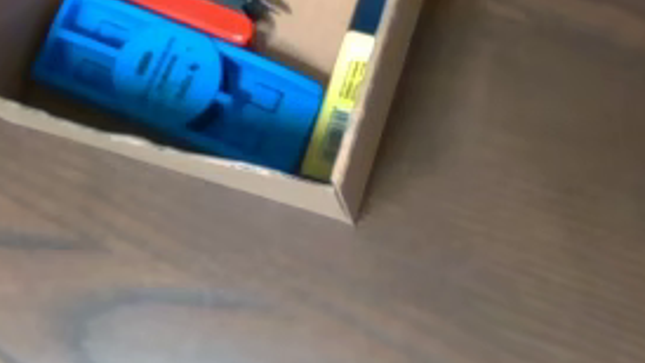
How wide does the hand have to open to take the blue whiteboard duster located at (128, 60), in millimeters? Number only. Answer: 51
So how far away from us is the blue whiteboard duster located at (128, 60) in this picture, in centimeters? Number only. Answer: 37.5
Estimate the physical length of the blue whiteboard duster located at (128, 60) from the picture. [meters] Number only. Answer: 0.143
